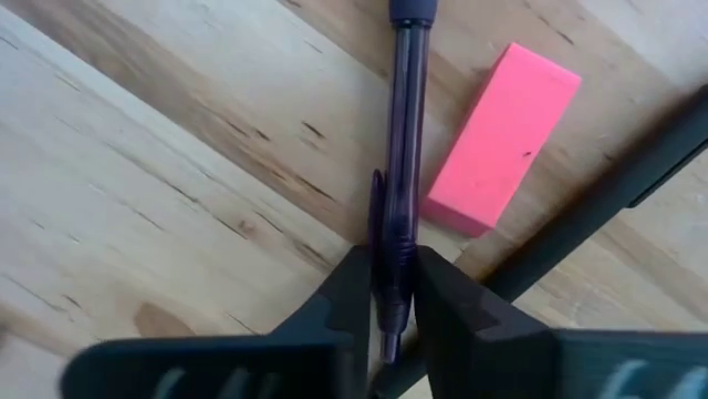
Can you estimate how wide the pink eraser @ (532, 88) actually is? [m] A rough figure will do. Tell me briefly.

Something like 0.02 meters.

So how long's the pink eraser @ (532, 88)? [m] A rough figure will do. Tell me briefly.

0.04 meters, roughly.

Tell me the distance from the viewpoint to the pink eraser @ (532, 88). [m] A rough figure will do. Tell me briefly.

0.08 meters, roughly.

